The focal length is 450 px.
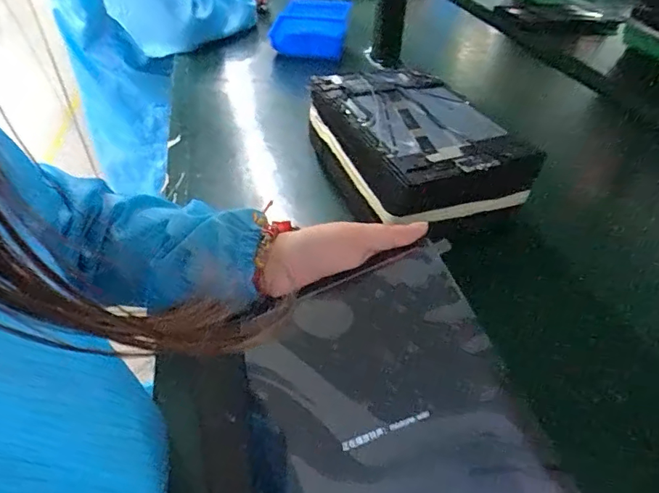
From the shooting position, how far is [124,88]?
3.319 ft

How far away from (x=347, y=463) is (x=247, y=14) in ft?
3.064

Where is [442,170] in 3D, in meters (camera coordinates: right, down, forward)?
(0.100, -0.068, 0.404)

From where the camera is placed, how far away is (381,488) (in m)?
0.239

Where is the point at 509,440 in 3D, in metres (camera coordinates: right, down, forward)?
(0.092, 0.099, 0.232)

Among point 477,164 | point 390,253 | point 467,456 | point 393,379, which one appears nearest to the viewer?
point 467,456

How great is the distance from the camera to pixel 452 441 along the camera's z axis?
0.241m

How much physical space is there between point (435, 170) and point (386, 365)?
0.642 feet

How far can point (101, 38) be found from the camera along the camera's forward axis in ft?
3.126

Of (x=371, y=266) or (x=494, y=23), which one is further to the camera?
(x=494, y=23)

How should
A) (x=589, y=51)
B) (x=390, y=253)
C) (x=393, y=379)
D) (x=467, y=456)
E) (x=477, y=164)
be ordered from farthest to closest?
(x=589, y=51)
(x=477, y=164)
(x=390, y=253)
(x=393, y=379)
(x=467, y=456)

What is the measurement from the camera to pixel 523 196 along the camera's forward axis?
0.442m

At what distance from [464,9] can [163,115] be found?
0.786m

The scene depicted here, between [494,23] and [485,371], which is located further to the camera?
[494,23]

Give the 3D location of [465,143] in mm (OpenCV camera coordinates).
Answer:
(131, -100, 439)

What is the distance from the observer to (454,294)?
11.54 inches

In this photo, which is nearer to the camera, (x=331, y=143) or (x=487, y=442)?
(x=487, y=442)

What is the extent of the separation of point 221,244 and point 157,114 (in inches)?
32.30

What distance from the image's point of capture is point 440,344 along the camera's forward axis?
0.906ft

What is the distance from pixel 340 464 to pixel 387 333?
0.083 m

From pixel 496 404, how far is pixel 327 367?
10.3 cm

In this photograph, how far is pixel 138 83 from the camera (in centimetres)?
100.2

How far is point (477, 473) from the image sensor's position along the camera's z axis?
22.9cm
